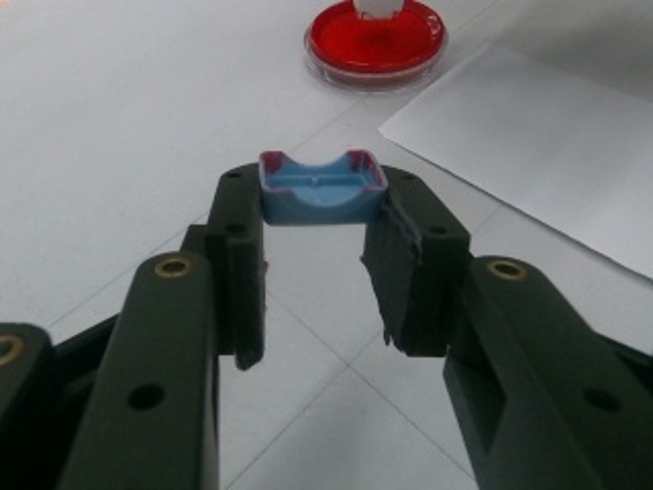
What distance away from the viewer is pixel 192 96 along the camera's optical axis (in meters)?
0.240

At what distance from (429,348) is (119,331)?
0.200ft

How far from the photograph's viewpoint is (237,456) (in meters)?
0.132

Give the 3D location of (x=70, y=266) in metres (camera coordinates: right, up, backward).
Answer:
(-0.106, -0.009, -0.173)

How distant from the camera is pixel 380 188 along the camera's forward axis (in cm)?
10.5

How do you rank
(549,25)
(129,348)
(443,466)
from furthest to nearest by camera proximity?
(549,25), (443,466), (129,348)

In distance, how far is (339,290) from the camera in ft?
0.549

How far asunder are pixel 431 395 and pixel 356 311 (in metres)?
0.037

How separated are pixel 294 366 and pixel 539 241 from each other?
10.7cm

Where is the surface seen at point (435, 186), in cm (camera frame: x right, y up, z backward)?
(4.7, 2.5, -19.8)

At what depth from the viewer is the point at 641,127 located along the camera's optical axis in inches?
8.62

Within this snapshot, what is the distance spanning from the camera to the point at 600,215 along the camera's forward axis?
18.8 centimetres

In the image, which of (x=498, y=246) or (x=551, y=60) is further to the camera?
(x=551, y=60)

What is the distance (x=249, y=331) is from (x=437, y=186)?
0.135 m

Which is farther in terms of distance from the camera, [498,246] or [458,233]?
[498,246]

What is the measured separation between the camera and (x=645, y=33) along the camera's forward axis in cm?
26.6

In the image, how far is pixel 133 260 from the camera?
0.576 ft
